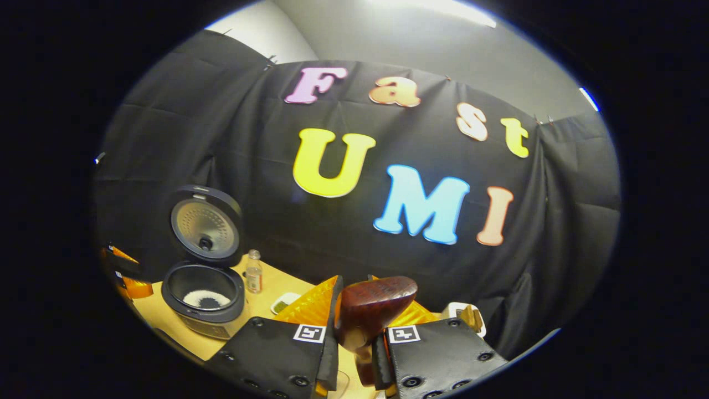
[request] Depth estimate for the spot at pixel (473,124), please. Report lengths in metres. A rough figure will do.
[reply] approx. 0.65 metres
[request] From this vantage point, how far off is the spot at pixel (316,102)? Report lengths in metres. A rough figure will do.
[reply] approx. 0.72 metres
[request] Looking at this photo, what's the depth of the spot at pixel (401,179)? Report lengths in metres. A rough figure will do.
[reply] approx. 0.67 metres
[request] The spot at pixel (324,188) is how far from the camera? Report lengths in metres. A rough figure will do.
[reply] approx. 0.69 metres
